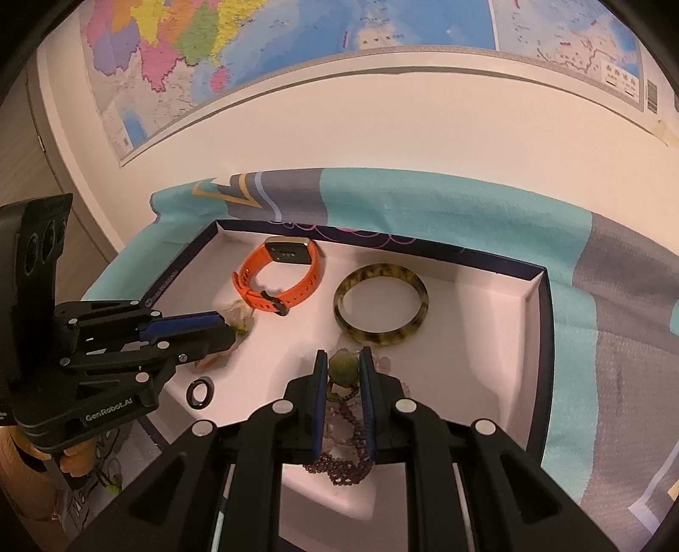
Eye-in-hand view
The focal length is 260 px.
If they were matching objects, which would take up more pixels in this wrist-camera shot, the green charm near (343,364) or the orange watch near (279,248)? the green charm
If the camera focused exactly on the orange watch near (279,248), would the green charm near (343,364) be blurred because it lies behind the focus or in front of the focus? in front of the focus
